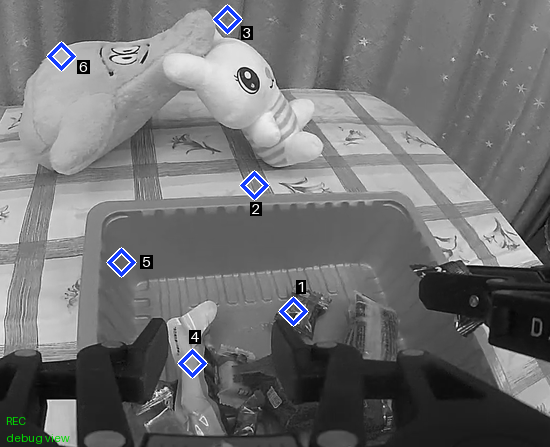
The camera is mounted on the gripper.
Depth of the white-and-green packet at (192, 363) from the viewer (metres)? 0.245 metres
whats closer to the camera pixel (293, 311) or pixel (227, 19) Pixel (293, 311)
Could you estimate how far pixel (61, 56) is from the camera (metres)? 0.348 metres
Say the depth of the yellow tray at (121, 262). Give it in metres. 0.285 metres
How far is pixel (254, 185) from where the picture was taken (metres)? 0.436 metres
